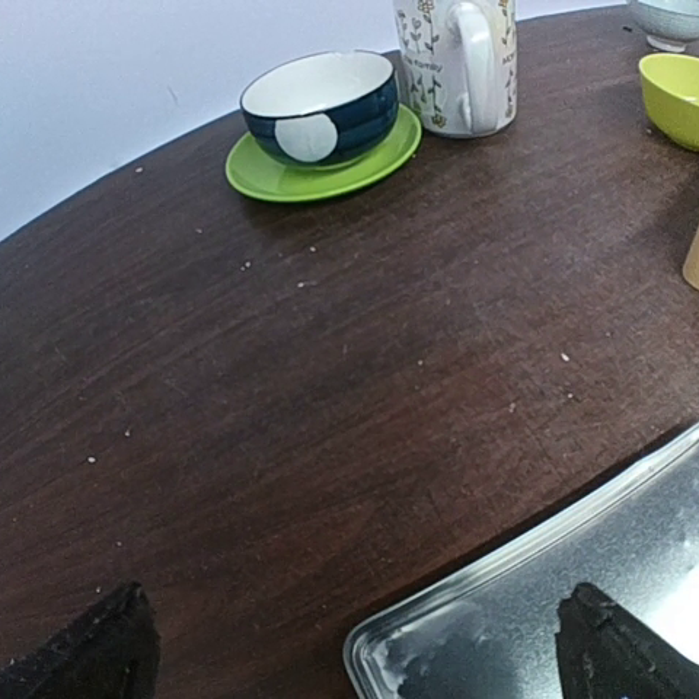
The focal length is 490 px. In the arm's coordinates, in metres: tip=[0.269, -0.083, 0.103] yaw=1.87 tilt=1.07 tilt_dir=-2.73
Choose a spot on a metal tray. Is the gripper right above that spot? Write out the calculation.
Metal tray: at (693, 538)
Where the gripper would land: (404, 643)
Gap right in the picture ≈ 0.123 m
Gap up in the picture ≈ 0.025 m
Picture right, in the arm's axes = (cos(yaw), sin(yaw)) = (cos(1.87), sin(1.87)) = (-0.295, 0.956)
Picture up, in the arm's axes = (-sin(yaw), cos(yaw)) = (-0.956, -0.295)
Move = gap right * picture right + gap up * picture up = 0.123 * (-0.295, 0.956) + 0.025 * (-0.956, -0.295) = (-0.060, 0.110) m
New position = tip + move = (0.269, -0.083) + (-0.060, 0.110) = (0.209, 0.027) m
Length of the move = sqrt((-0.060)^2 + 0.110^2) = 0.125 m
Lined up (within 0.02 m)? 0.125 >= 0.02, so no
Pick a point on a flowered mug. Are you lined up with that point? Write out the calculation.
Flowered mug: at (457, 42)
Where the gripper would land: (404, 643)
Gap right in the picture ≈ 0.068 m
Gap up in the picture ≈ 0.314 m
Picture right, in the arm's axes = (cos(yaw), sin(yaw)) = (cos(1.87), sin(1.87)) = (-0.295, 0.956)
Picture up, in the arm's axes = (-sin(yaw), cos(yaw)) = (-0.956, -0.295)
Move = gap right * picture right + gap up * picture up = 0.068 * (-0.295, 0.956) + 0.314 * (-0.956, -0.295) = (-0.320, -0.028) m
New position = tip + move = (0.269, -0.083) + (-0.320, -0.028) = (-0.051, -0.111) m
Length of the move = sqrt((-0.320)^2 + (-0.028)^2) = 0.321 m
Lined up (within 0.02 m)? 0.321 >= 0.02, so no
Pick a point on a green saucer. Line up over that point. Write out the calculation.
Green saucer: at (257, 175)
Where the gripper would land: (404, 643)
Gap right in the picture ≈ -0.088 m
Gap up in the picture ≈ 0.298 m
Picture right, in the arm's axes = (cos(yaw), sin(yaw)) = (cos(1.87), sin(1.87)) = (-0.295, 0.956)
Picture up, in the arm's axes = (-sin(yaw), cos(yaw)) = (-0.956, -0.295)
Move = gap right * picture right + gap up * picture up = -0.088 * (-0.295, 0.956) + 0.298 * (-0.956, -0.295) = (-0.259, -0.172) m
New position = tip + move = (0.269, -0.083) + (-0.259, -0.172) = (0.010, -0.255) m
Length of the move = sqrt((-0.259)^2 + (-0.172)^2) = 0.311 m
Lined up before the move (within 0.02 m)? 0.311 >= 0.02, so no
